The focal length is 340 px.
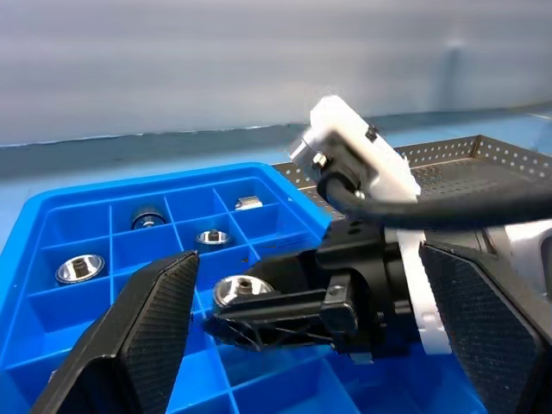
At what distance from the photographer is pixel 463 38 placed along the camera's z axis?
0.759 meters

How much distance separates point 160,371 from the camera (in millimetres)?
74

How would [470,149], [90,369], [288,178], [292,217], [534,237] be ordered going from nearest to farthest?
[90,369]
[534,237]
[292,217]
[288,178]
[470,149]

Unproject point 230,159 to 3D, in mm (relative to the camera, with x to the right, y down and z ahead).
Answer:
(-71, -76, 524)

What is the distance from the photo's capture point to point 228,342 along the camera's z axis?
18.4 centimetres

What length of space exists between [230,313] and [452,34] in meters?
0.832

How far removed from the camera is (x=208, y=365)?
207 mm

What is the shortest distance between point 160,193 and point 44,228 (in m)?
0.097

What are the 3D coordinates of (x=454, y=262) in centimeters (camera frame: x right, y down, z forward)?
(4.4, 1.4, 8.5)

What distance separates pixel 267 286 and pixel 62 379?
14.3 centimetres

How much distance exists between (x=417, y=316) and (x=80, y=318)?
8.37 inches

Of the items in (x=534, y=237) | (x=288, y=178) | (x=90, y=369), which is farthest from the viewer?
(x=288, y=178)

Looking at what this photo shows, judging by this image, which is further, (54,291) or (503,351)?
(54,291)

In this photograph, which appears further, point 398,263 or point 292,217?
point 292,217

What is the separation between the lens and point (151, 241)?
0.925ft

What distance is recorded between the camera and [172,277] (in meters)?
0.085

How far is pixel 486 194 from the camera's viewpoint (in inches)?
3.05

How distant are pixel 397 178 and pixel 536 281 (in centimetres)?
6.7

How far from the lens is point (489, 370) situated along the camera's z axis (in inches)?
2.84

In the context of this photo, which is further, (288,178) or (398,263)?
(288,178)

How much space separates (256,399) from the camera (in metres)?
0.173

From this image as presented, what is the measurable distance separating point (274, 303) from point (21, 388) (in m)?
0.130

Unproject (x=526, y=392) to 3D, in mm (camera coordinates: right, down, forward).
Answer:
(46, 34, 62)
